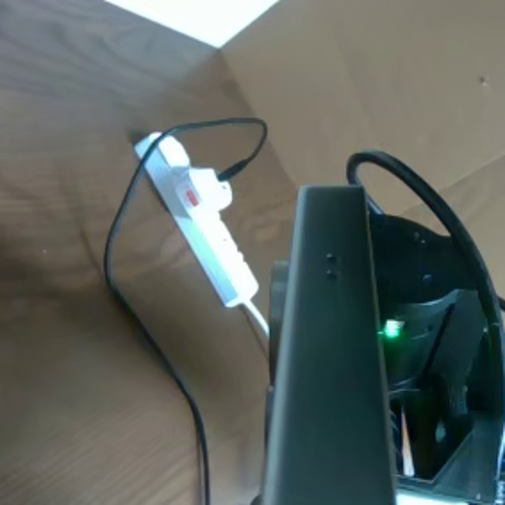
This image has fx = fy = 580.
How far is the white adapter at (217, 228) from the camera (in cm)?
62.9
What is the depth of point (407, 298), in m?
0.206
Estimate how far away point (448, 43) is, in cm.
90.6
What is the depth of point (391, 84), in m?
0.947
